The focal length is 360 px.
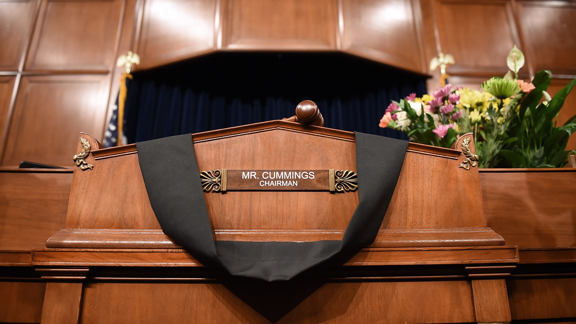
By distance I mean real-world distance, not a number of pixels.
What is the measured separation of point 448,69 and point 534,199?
2.13 m

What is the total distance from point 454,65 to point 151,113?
2.57 m

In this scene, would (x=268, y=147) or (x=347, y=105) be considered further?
(x=347, y=105)

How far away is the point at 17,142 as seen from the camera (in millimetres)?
2836

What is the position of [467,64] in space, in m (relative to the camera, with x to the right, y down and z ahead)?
(1.53, -0.83, 3.10)

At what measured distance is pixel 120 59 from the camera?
2896mm

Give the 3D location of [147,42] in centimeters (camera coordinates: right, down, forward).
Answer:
(-117, -99, 303)

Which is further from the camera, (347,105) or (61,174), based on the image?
(347,105)

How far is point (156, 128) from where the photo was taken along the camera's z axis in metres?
2.95

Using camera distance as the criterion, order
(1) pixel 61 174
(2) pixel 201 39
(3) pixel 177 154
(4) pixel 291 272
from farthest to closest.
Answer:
(2) pixel 201 39 > (1) pixel 61 174 > (3) pixel 177 154 > (4) pixel 291 272

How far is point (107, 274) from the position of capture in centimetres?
92

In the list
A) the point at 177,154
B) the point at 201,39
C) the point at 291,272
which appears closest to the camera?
the point at 291,272

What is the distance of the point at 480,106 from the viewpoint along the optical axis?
5.04 ft

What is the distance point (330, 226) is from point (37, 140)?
111 inches

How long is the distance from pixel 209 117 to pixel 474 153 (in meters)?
2.40

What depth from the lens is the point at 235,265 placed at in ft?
2.81

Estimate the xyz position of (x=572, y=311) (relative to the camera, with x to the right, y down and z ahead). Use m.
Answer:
(0.87, 0.46, 1.11)

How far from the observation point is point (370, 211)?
92cm

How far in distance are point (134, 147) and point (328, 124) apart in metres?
2.20

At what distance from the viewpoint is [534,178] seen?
123 cm

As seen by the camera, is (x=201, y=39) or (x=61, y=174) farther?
(x=201, y=39)

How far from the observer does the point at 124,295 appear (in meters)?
0.91

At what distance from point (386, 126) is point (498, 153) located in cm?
49
